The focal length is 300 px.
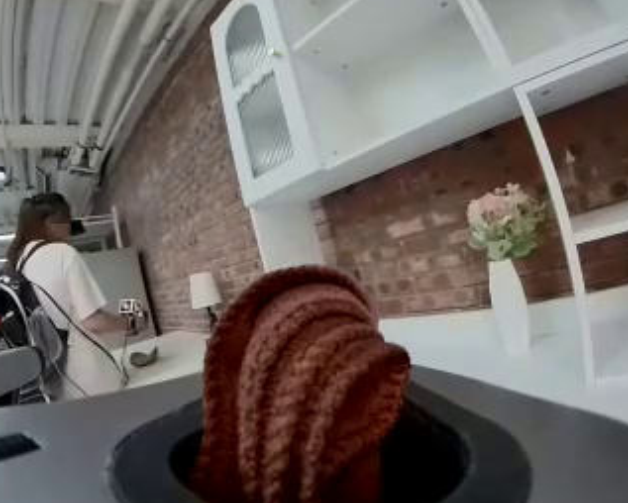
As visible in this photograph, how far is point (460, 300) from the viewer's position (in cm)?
80.7

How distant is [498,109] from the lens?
0.481 m

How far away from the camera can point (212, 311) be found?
159.3 cm

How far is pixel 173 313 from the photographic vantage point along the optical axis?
7.404 feet

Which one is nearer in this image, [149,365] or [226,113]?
[226,113]

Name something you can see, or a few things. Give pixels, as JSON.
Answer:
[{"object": "cloth", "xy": [292, 401]}]

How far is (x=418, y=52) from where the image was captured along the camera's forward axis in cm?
66.4

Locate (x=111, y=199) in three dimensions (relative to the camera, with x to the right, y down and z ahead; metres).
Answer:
(-2.368, -0.558, 3.107)

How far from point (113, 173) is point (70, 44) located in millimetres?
1619

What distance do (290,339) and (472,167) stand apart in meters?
0.809

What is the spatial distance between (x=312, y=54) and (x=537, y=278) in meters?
0.815

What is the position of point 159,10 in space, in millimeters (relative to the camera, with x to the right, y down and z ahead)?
(-847, -1256, 1199)

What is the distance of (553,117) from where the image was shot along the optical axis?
0.554 meters

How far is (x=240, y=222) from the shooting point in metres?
1.435

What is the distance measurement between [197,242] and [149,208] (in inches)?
32.97

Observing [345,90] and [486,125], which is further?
[345,90]

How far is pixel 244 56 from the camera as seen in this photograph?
0.748m
